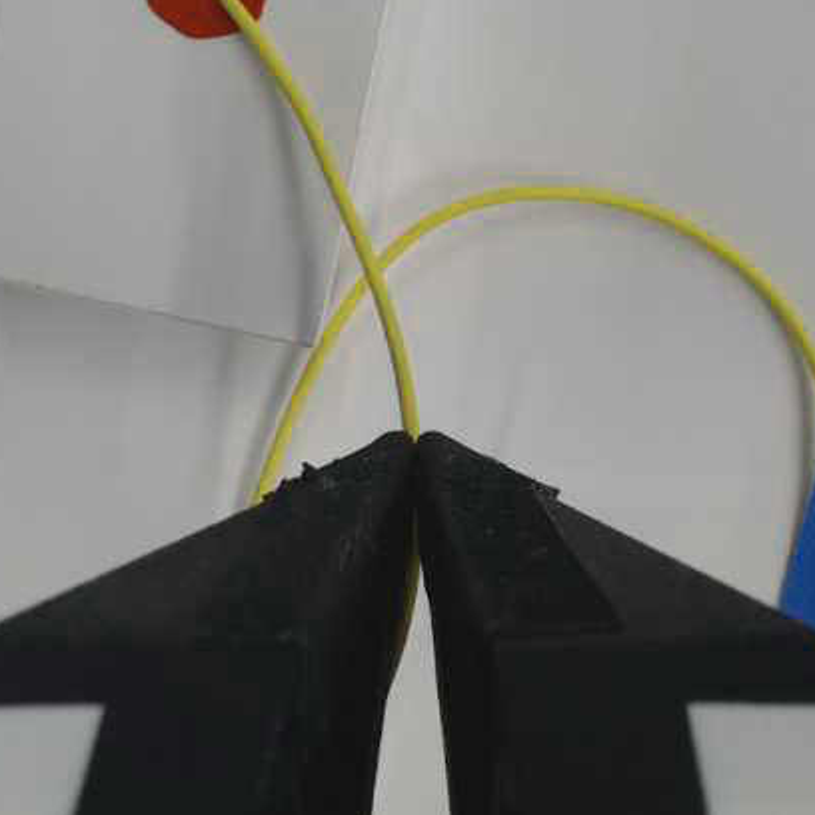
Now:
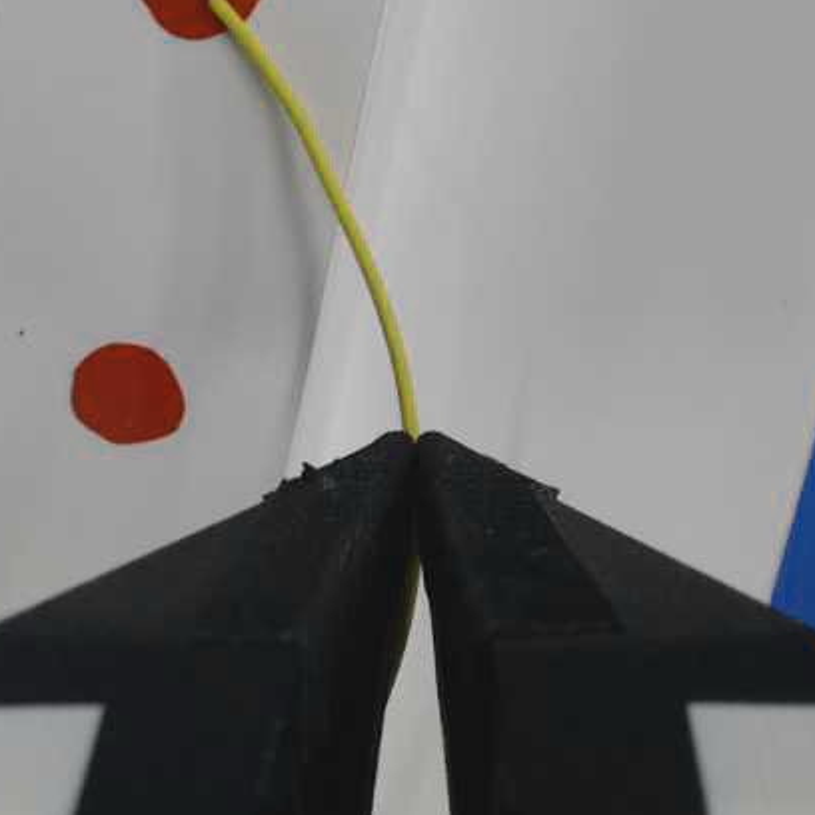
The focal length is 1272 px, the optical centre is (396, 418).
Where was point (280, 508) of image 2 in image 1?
on the gripper
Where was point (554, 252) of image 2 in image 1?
out of view
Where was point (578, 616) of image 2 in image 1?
on the gripper
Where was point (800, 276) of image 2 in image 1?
out of view
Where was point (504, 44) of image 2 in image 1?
out of view
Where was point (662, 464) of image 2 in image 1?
[756, 107]
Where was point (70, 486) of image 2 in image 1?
[143, 88]
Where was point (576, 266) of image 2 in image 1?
out of view
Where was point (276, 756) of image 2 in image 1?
on the gripper
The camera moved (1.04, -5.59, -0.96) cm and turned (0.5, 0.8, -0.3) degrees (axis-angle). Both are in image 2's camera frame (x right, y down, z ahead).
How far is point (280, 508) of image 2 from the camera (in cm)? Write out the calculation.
In image 1: it moves with the camera, so can't triangulate
Depth by eye ≈ 11.7 cm
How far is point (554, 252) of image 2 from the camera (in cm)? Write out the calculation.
In image 1: out of view, so can't triangulate
Depth by eye ≈ 20.7 cm
